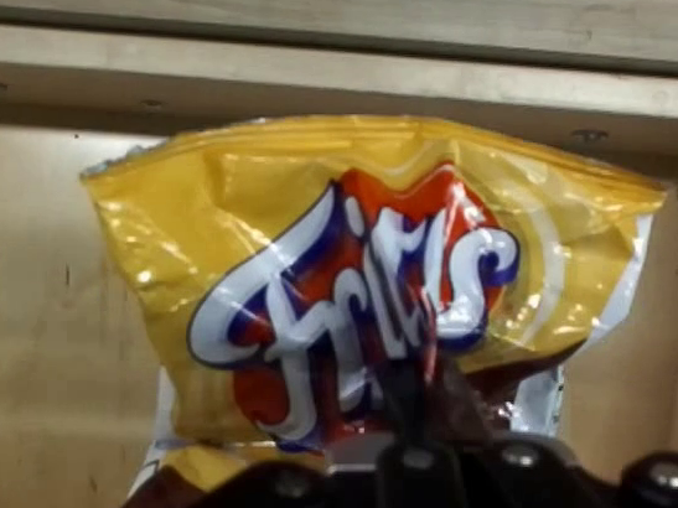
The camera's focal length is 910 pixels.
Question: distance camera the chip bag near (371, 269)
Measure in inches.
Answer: 6.3

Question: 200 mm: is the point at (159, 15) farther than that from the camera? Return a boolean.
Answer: true

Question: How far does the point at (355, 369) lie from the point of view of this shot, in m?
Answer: 0.163

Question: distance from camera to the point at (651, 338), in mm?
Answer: 388

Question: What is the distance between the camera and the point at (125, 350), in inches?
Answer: 14.7

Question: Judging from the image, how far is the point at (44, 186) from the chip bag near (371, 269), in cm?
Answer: 24.7

